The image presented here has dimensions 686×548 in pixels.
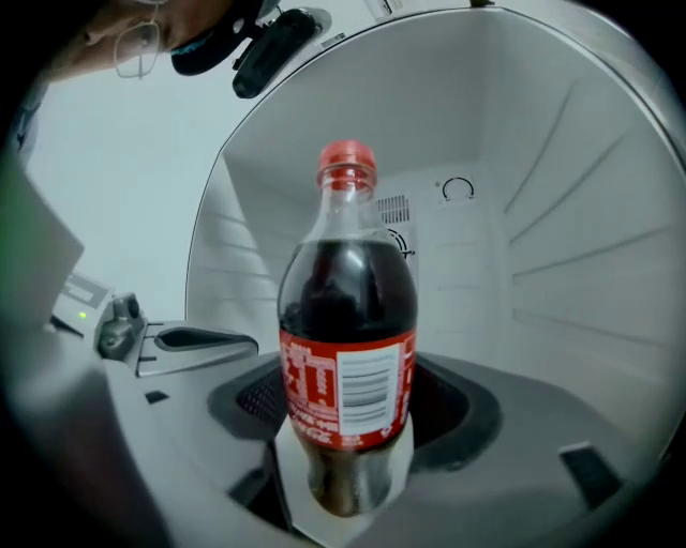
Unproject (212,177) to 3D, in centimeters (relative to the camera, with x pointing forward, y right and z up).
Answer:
(18.5, -20.3, 14.5)

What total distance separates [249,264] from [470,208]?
0.342 m

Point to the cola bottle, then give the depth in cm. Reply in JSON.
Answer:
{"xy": [348, 320], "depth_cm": 5.8}

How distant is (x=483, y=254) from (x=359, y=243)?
189 mm

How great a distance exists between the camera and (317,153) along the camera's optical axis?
220 mm

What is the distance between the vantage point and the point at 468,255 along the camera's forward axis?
174 millimetres

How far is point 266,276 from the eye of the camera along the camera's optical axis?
0.904 feet

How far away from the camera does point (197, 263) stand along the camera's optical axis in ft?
0.591

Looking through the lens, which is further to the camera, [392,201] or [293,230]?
[293,230]

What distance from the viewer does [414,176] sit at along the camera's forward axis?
21.9 cm

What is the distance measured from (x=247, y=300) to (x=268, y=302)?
42 millimetres

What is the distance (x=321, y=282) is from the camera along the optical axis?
0.211 ft

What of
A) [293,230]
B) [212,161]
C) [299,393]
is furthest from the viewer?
[293,230]

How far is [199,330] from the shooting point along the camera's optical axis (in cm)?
12.5

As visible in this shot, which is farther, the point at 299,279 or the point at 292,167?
the point at 292,167

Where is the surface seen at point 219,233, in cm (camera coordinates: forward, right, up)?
(20.4, -19.0, 5.7)

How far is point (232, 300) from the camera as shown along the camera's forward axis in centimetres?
22.1

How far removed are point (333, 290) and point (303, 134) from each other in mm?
241
